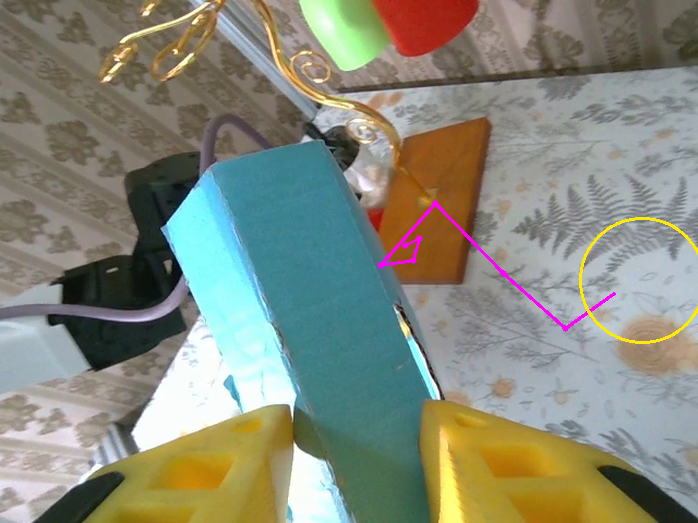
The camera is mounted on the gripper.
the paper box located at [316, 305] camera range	9.2 cm.
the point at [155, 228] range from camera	30.2 cm.
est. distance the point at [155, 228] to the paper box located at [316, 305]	25.0 cm.
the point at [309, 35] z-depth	69.9 cm.
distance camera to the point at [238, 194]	9.3 cm.
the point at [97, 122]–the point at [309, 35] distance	36.4 cm.
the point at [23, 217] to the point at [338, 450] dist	73.2 cm.
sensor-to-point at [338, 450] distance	8.6 cm.
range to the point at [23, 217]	62.5 cm.
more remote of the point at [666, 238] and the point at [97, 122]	The point at [97, 122].
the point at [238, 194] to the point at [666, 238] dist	38.1 cm.
